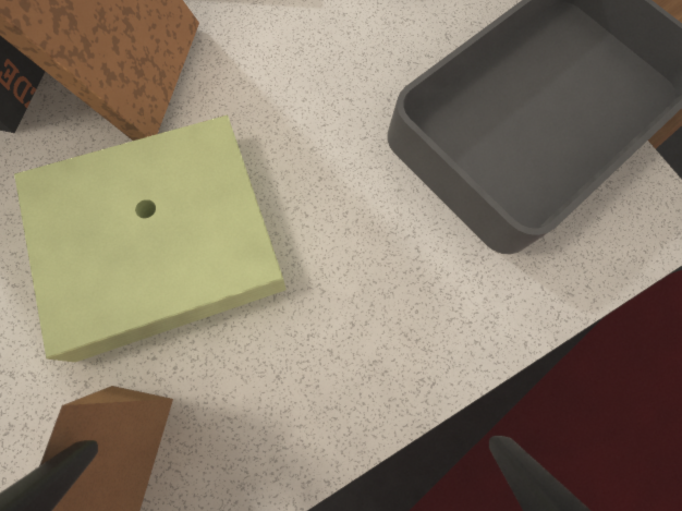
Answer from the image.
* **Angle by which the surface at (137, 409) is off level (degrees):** 90
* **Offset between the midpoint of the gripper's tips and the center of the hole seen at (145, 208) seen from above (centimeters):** 10
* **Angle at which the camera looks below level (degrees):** 73
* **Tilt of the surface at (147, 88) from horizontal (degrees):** 68
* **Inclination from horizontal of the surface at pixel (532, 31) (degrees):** 0
